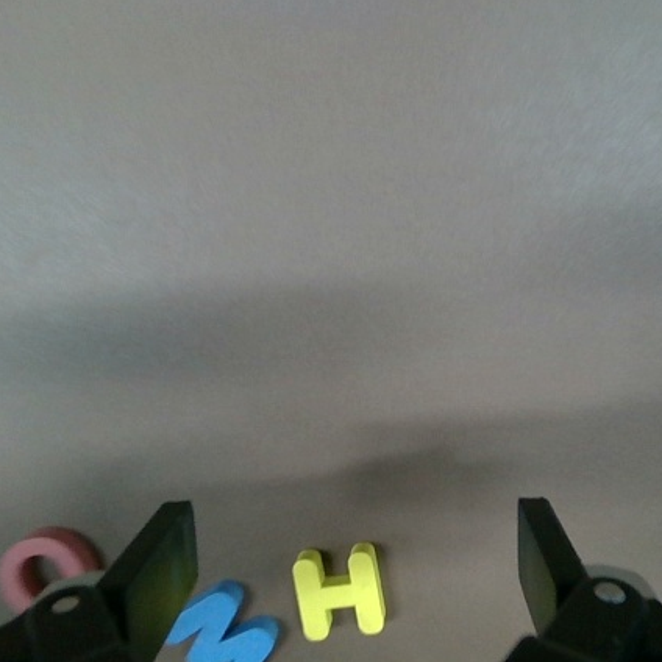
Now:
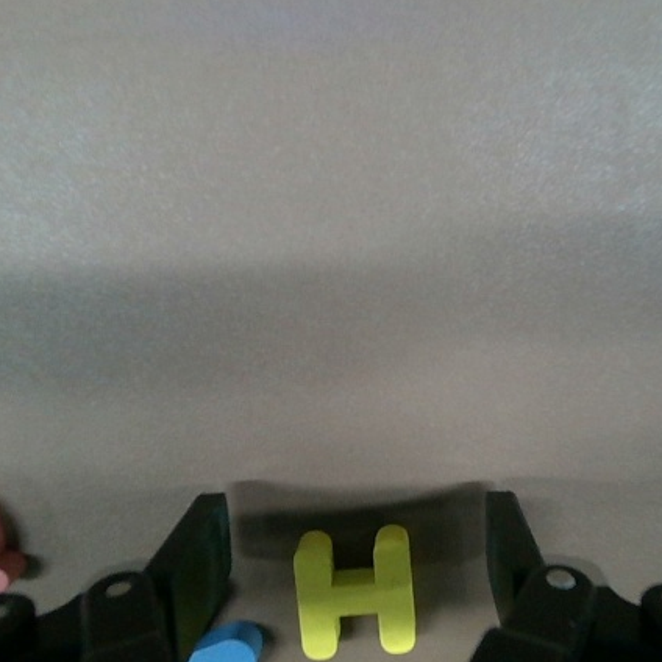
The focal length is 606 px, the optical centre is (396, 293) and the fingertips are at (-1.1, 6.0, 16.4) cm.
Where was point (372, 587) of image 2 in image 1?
[349, 587]
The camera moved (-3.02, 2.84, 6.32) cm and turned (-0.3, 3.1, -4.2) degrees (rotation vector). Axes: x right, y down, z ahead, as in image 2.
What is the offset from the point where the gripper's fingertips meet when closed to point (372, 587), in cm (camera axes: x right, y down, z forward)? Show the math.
Match in image 1: (349, 587)
Lens distortion: small
With the camera's turn undone = (349, 587) rotated by (0.3, -3.1, 4.2) degrees = (295, 580)
Disparity in x = 295 - 372 = -77 px
Pixels from centre = 295 - 396 = -101 px
Depth = (focal length * move right - pixels from centre * move ahead) / disparity = (606 * (-3.02) - (-101) * 6.32) / (-77) = (-1830.12 - (-638.32)) / (-77) = -1191.8 / (-77) = 15.5 cm
Right of the camera = (x - centre x) * depth / focal length = (372 - 396) * 15.5 / 606 = -0.6 cm
Down from the camera = (y - centre y) * depth / focal length = (587 - 293) * 15.5 / 606 = 7.5 cm
From the fingertips = (right, down, depth) - fingertips = (-0.6, 7.5, 15.5) - (-1.1, 6.0, 16.4) = (0.5, 1.5, -0.9) cm
Would the fingertips close on that exact spot? maybe
